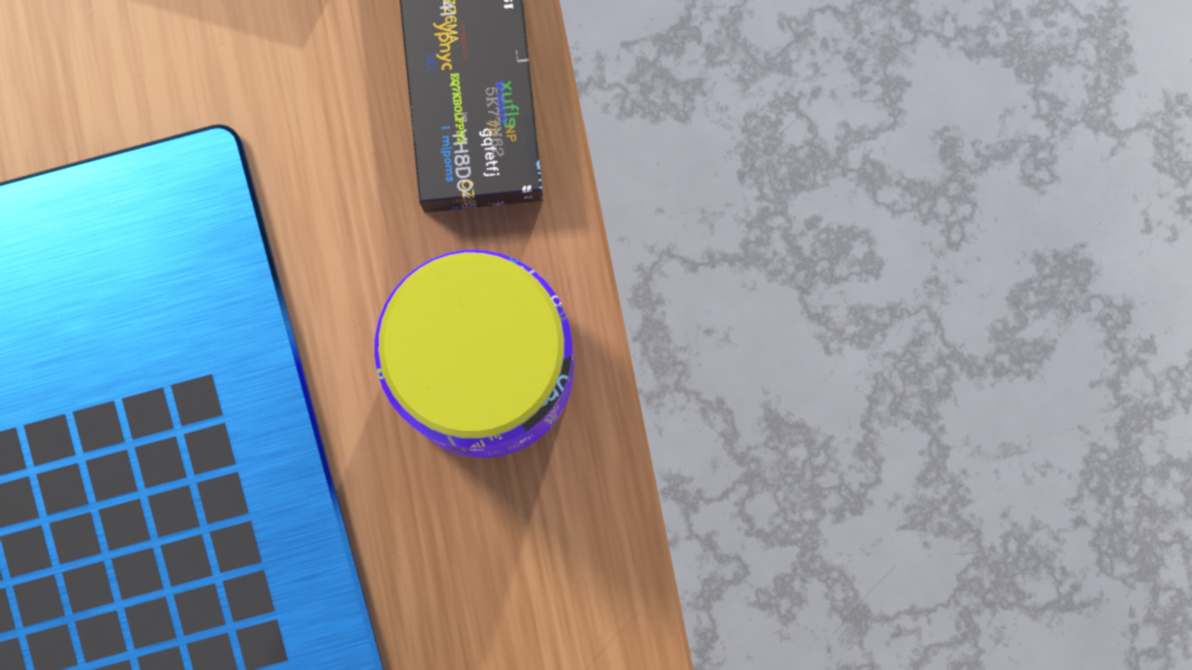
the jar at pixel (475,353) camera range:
1.10 m
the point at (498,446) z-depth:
1.13 m
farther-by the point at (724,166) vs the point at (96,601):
0.85 m
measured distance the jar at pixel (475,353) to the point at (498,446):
0.05 m
